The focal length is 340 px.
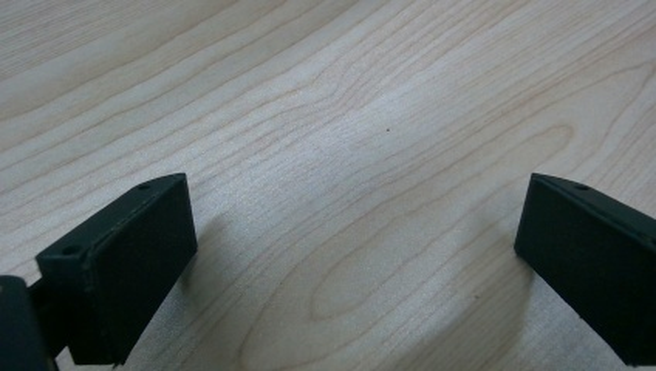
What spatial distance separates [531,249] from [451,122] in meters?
0.046

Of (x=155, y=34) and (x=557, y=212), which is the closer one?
(x=557, y=212)

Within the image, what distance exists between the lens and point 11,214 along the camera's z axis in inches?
3.67

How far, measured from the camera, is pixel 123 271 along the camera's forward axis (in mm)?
57

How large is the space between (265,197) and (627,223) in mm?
80

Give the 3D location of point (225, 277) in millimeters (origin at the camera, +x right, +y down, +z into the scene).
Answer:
(-27, 24, 88)

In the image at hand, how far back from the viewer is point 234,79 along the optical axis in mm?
112

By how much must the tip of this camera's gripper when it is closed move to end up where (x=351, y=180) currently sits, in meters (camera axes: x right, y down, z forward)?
(-0.003, -0.004, -0.013)

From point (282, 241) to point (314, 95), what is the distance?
0.163 ft

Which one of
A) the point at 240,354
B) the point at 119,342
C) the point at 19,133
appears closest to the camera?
the point at 119,342

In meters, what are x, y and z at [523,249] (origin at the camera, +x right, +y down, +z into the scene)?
(0.051, 0.017, 0.087)

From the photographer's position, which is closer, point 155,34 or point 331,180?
point 331,180

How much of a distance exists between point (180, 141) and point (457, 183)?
0.084 meters

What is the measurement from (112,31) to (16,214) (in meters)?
0.070

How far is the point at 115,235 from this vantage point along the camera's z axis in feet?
0.180

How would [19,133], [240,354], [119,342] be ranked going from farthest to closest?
[19,133]
[240,354]
[119,342]

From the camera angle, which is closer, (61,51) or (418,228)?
(418,228)

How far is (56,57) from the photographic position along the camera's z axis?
0.115 metres

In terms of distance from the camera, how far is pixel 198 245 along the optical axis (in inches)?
3.57

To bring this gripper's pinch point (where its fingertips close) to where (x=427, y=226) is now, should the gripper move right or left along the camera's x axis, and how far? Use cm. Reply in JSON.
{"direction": "right", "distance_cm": 1.8}

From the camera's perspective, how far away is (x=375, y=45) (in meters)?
0.119

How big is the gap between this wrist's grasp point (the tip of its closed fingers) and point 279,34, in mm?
63

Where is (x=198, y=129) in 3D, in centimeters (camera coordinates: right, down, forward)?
(-4.0, -1.8, 10.4)

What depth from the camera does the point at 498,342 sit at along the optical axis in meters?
0.082

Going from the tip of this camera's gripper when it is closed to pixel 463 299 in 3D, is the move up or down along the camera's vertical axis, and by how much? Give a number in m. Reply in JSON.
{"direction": "down", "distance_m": 0.027}

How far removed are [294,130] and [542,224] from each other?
2.77 inches

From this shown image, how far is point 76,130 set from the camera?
0.104m
